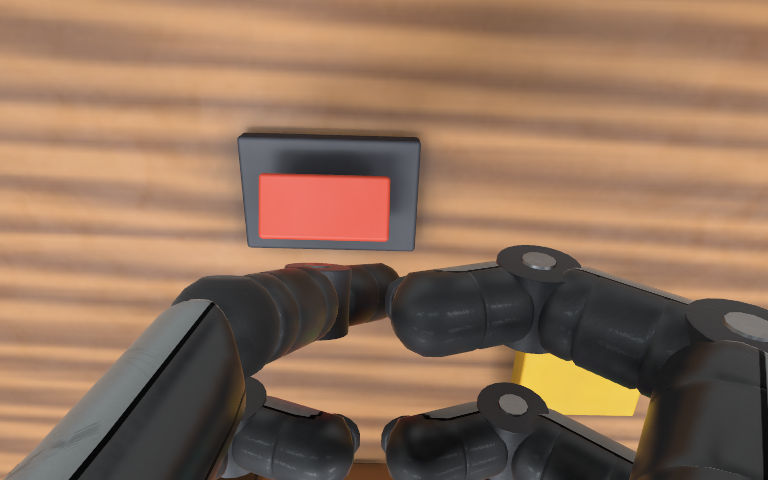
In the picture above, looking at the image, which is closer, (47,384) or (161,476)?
(161,476)

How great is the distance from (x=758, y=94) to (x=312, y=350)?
0.906 feet

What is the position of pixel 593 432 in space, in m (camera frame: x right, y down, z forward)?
(0.045, 0.041, 0.102)

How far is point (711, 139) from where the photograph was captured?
9.61 inches

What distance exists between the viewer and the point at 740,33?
224 millimetres

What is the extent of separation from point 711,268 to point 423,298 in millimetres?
264

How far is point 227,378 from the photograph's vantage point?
2.57 inches

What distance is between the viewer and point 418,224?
0.263 m

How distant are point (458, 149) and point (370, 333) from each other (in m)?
0.123

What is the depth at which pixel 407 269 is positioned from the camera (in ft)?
0.900

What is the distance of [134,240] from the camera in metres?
0.266

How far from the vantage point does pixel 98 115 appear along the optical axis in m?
0.238

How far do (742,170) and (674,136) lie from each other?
4.4cm

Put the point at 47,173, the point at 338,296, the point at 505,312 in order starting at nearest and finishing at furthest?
the point at 505,312 → the point at 338,296 → the point at 47,173

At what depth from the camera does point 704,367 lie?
0.213ft

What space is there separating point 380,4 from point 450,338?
0.604 ft

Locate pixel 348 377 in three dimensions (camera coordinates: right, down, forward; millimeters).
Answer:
(-23, 88, 307)

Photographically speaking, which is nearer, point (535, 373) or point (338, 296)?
point (338, 296)

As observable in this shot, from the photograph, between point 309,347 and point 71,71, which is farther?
point 309,347

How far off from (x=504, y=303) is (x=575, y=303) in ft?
0.040

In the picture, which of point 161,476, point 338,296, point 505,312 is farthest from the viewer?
point 338,296

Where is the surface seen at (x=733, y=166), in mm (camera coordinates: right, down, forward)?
(183, -38, 250)

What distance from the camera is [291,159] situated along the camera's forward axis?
0.772ft
